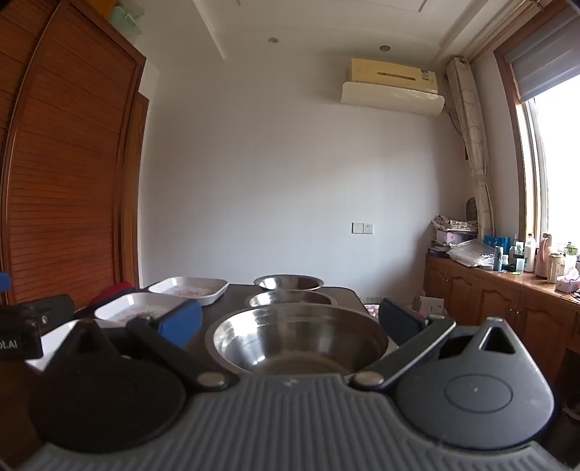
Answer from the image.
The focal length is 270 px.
- Report the depth value at the spot at pixel column 427, row 155.
- 1.87 m.
- In this picture, how far from the camera is the spot at pixel column 488, row 228?
- 1.49 m.
- Can you estimate how far the spot at pixel column 488, row 228 is from the spot at pixel column 258, row 275?
- 1.69 m.
- What's the range from the camera to the spot at pixel column 458, row 248?
- 1.50 m.
